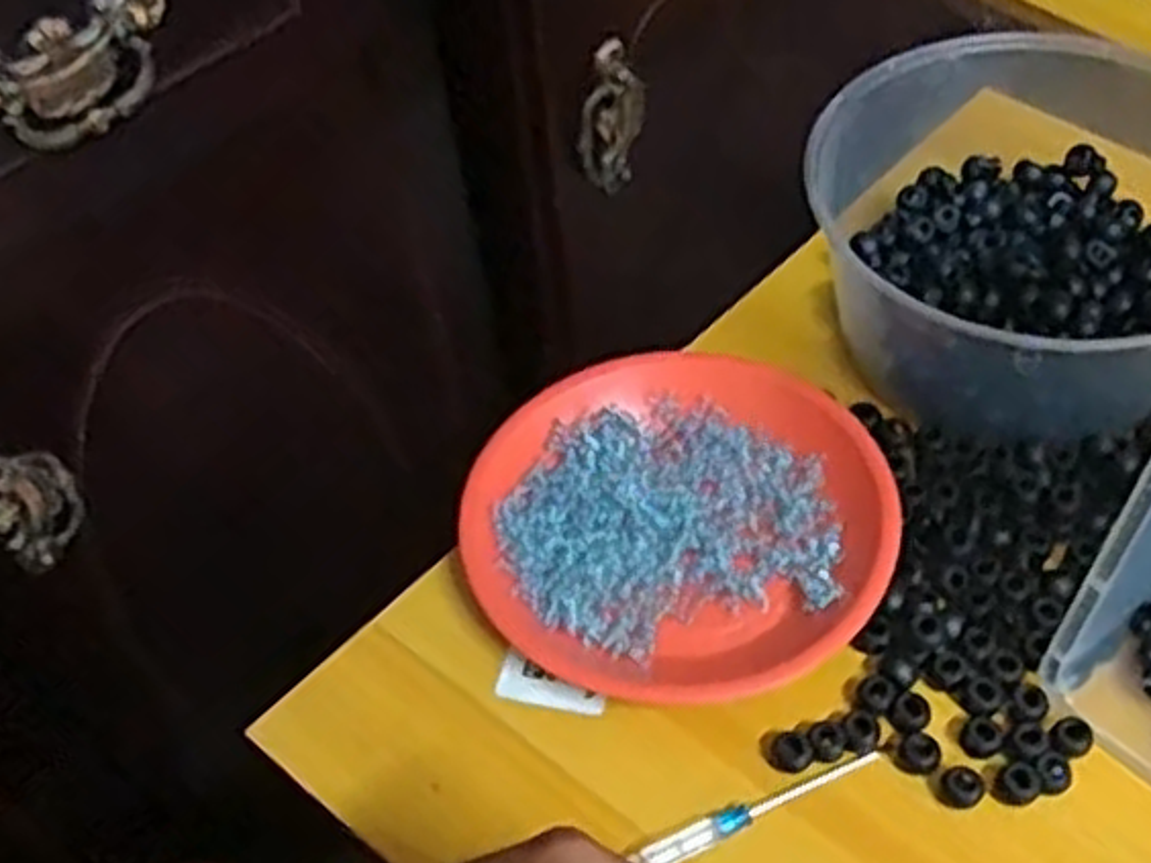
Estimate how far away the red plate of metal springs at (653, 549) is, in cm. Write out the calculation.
Edge pixels: (458, 527), (902, 527)
True size: about 21.4 cm
Size in pixels = 902 - 458 = 444 px
Focal length: about 1250 px
Depth = focal length * true size / size in pixels = 1250 * 21.4 / 444 = 60.2 cm
